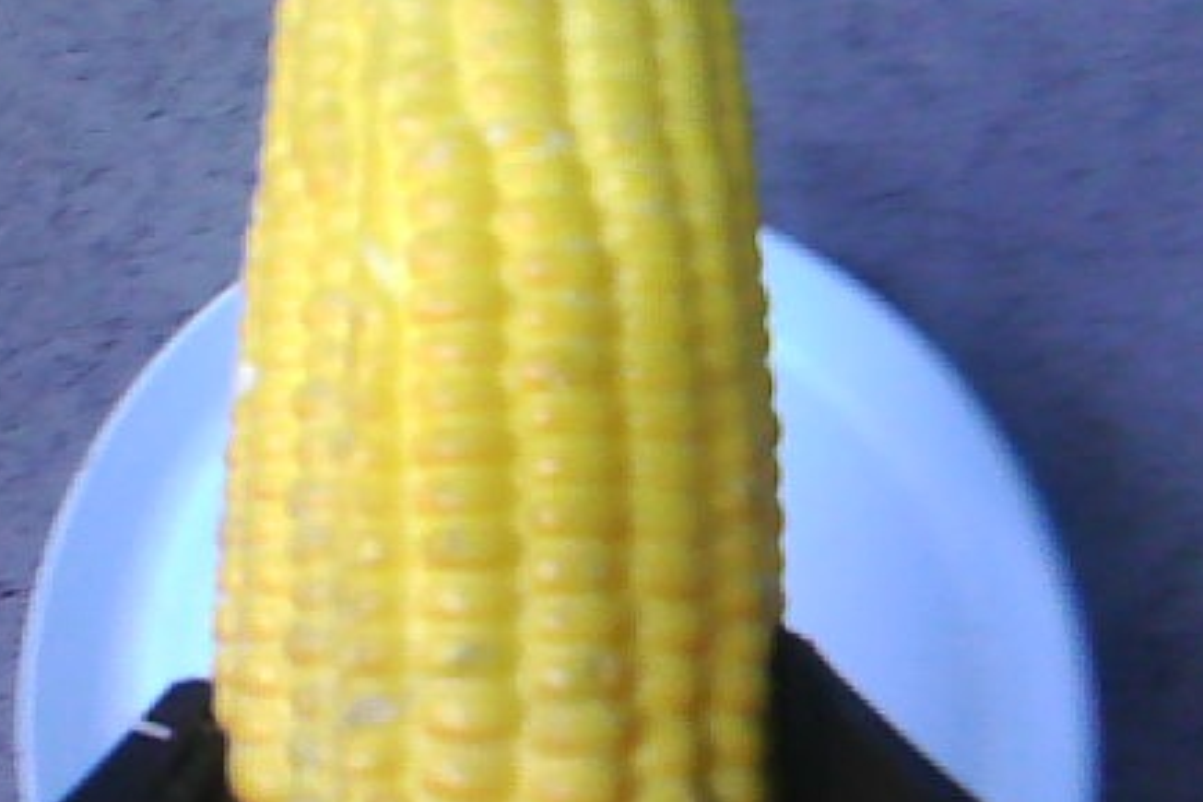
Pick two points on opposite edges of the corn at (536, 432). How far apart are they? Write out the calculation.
Actual size ≈ 4.1 cm
Endpoints: (232, 437), (777, 429)
Size in the image = √((777 - 232)² + (437 - 429)²) = 545 px
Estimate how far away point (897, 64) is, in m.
0.271
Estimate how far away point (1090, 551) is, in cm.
23.1
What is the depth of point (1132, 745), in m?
0.220
